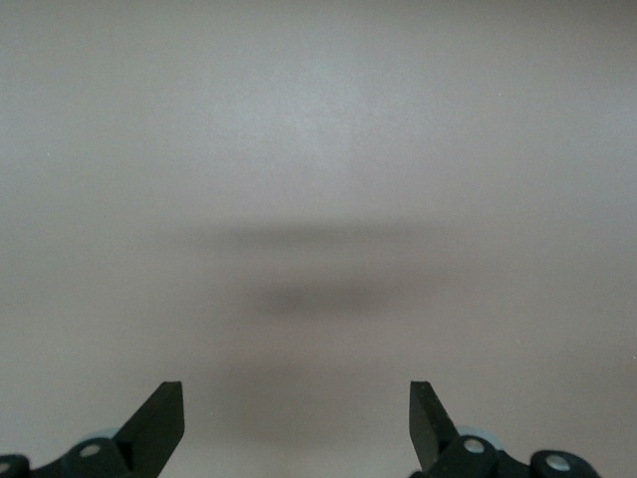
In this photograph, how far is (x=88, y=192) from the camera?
491 millimetres

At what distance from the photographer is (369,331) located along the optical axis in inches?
21.03

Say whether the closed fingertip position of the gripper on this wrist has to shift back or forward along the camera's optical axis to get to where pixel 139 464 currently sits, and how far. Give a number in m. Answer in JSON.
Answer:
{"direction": "back", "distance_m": 0.048}

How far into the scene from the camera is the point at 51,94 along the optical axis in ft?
1.530

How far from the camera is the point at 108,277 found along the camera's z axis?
0.514 meters

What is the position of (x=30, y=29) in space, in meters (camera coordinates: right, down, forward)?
(-0.343, -0.252, 0.452)

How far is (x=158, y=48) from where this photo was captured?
1.501 ft

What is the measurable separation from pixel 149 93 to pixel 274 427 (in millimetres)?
484

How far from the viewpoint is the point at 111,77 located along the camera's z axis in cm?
46.4

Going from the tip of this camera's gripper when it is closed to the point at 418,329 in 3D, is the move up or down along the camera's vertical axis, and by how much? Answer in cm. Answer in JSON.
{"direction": "down", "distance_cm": 5.7}

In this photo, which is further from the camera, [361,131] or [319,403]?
[319,403]

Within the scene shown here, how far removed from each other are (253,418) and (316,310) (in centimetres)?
19.1

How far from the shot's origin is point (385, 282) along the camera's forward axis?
20.48 inches

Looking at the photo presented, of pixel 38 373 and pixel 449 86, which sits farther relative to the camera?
pixel 38 373

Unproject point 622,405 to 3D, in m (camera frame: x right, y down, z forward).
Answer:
(0.442, 0.239, 0.563)

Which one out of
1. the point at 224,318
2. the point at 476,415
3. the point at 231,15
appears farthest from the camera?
the point at 476,415

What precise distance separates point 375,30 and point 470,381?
0.486 meters

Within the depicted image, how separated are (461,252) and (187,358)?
404 mm

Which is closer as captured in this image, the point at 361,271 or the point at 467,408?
the point at 361,271

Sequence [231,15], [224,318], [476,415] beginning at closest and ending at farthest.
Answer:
[231,15] → [224,318] → [476,415]

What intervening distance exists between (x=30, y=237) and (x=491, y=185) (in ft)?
1.983

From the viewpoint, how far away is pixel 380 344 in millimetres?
538

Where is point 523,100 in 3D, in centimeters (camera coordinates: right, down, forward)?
(25.0, -17.8, 47.6)

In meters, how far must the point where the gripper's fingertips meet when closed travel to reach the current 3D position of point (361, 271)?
0.359

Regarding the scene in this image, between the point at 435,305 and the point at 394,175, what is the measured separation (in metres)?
0.186

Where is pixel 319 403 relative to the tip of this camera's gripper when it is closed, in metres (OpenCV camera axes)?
(0.008, 0.170, 0.392)

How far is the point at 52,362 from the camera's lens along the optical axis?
1.762ft
